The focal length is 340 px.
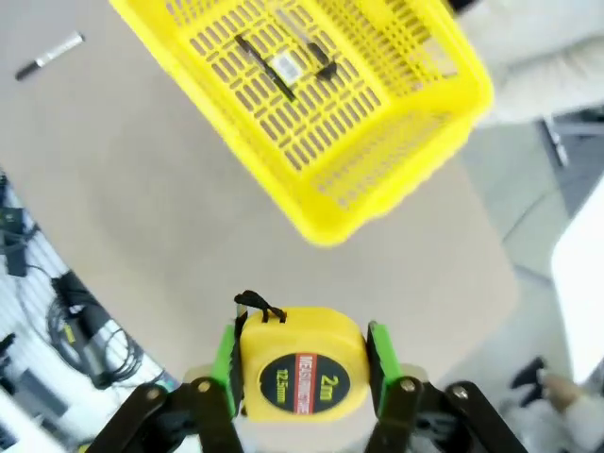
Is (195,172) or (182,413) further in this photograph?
(195,172)

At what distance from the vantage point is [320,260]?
1.692 ft

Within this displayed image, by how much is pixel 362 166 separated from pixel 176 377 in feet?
1.47

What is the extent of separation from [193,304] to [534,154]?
1.82 metres

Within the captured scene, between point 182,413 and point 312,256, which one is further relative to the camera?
point 312,256

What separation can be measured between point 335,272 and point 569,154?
191.3cm

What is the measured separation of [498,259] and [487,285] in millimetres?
55

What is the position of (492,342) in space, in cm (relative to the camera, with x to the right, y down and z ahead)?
(111.7, 63.4, 173.0)

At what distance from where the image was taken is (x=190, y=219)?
47.3cm

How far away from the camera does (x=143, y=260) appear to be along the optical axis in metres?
0.47

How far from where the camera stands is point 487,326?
0.60 metres

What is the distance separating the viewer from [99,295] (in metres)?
0.47

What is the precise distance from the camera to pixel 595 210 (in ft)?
2.06

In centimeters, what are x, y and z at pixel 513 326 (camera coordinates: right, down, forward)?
(127.7, 55.4, 173.9)

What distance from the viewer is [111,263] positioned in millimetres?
466

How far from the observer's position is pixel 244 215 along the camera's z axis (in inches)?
19.05

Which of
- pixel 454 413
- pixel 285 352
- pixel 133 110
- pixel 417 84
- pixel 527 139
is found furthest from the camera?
pixel 527 139
